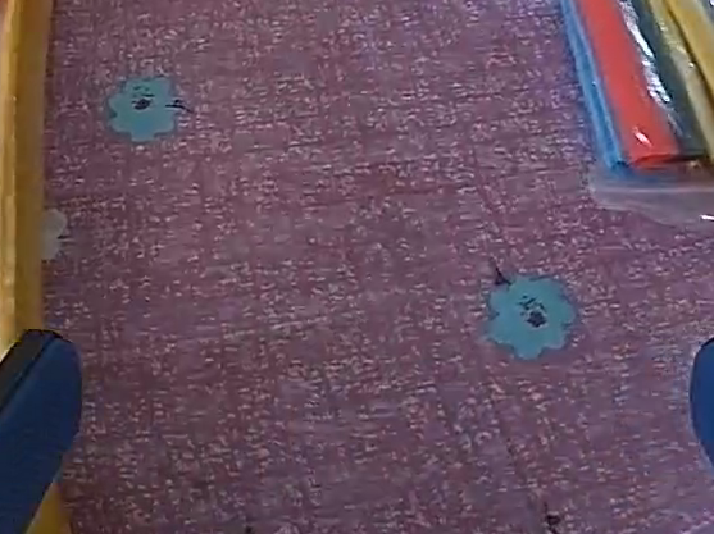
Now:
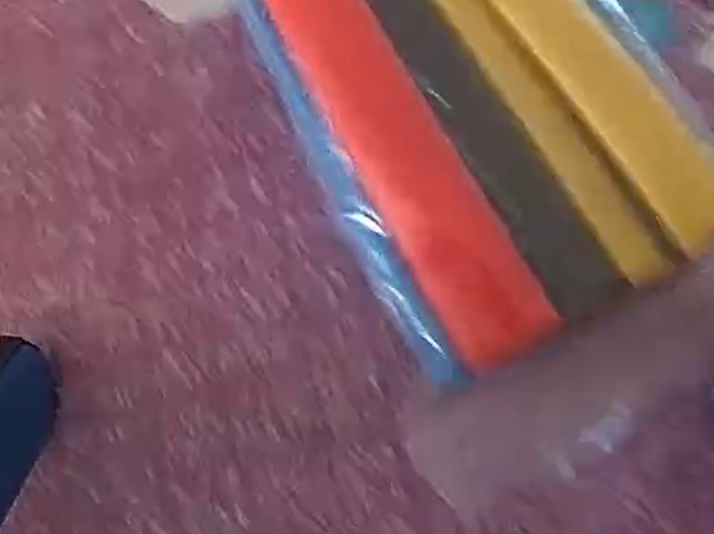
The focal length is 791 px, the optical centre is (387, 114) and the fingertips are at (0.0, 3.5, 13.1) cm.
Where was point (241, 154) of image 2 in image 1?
[500, 42]
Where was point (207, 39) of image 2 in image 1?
out of view
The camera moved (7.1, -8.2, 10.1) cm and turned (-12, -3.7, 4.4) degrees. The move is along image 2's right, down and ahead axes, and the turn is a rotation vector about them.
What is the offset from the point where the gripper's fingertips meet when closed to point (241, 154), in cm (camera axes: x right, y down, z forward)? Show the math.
Match in image 1: (500, 42)
Lens distortion: small
Without the rotation = (500, 42) rotated by (12, 3.7, -4.4) degrees = (546, -144)
Shift in x = 546 - 241 = 305 px
Pixels from centre = 546 - 387 = 159 px
Depth = (focal length * move right - pixels from centre * move ahead) / shift = (791 * 7.1 - 159 * 10.1) / 305 = (5616.1 - 1605.9) / 305 = 4010.2 / 305 = 13.1 cm
Right of the camera = (x - centre x) * depth / focal length = (241 - 387) * 13.1 / 791 = -2.4 cm
Down from the camera = (y - centre y) * depth / focal length = (154 - 114) * 13.1 / 791 = 0.7 cm
Offset = (right, down, depth) - fingertips = (-2.4, 0.7, 13.1) - (0.0, 3.5, 13.1) = (-2.4, -2.8, 0.0) cm
If I closed now, would that point be between the fingertips? no
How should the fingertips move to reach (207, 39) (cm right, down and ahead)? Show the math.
Match in image 1: out of view, so can't triangulate
Depth by eye ≈ 14.0 cm
Right of the camera = (x - centre x) * depth / focal length = (207 - 387) * 14.0 / 791 = -3.2 cm
Down from the camera = (y - centre y) * depth / focal length = (39 - 114) * 14.0 / 791 = -1.3 cm
Offset = (right, down, depth) - fingertips = (-3.2, -1.3, 14.0) - (0.0, 3.5, 13.1) = (-3.2, -4.8, 0.9) cm
If I closed now, would that point be between the fingertips? no
